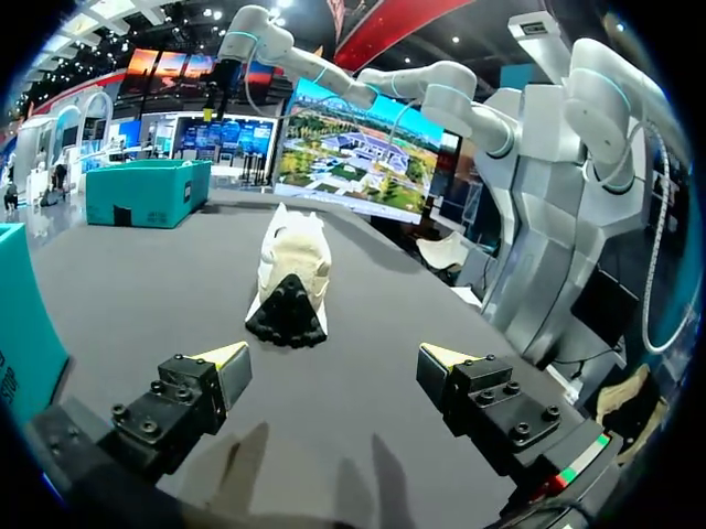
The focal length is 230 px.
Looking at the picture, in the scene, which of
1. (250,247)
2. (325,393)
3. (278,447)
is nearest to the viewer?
(278,447)

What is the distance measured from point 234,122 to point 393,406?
6.21 meters

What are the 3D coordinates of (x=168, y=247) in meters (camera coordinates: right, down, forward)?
(-0.336, -0.032, 0.348)

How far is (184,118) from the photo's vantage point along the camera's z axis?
394.7 centimetres

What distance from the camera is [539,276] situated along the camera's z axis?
1.594 ft

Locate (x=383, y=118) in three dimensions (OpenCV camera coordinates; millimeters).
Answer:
(418, -1627, 2223)

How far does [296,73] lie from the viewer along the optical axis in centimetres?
57.2

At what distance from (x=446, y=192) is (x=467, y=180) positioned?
0.64 m

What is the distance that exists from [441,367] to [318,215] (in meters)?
0.77

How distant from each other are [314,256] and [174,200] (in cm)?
42.0

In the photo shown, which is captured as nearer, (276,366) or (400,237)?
(276,366)

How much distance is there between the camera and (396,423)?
0.17 metres

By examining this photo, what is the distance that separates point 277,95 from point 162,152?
3231 mm

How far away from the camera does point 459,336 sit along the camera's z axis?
314 millimetres

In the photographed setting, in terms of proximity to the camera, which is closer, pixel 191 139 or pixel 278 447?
pixel 278 447

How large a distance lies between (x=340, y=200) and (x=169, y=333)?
98.71 inches

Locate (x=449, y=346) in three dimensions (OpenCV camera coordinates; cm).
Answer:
(14.4, 11.5, 28.8)

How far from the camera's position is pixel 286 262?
8.20 inches

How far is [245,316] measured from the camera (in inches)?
10.11

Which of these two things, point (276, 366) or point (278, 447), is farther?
point (276, 366)

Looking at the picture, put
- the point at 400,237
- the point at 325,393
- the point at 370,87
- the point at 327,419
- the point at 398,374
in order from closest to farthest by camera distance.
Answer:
the point at 327,419
the point at 325,393
the point at 398,374
the point at 370,87
the point at 400,237

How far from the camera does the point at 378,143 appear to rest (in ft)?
7.73

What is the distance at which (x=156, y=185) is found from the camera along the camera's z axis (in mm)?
363
